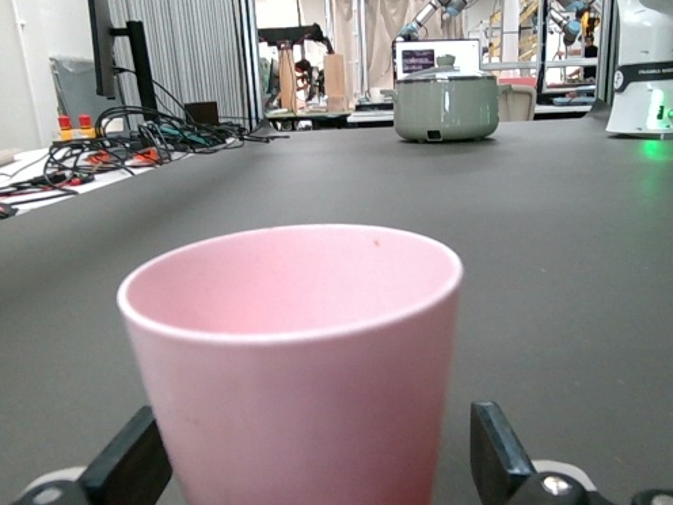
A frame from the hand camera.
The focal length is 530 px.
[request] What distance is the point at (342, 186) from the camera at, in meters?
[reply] ~0.687 m
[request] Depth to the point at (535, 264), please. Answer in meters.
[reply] ~0.351 m
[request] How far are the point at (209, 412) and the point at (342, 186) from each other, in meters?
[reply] ~0.605 m
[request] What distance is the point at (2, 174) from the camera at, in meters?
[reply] ~1.106 m
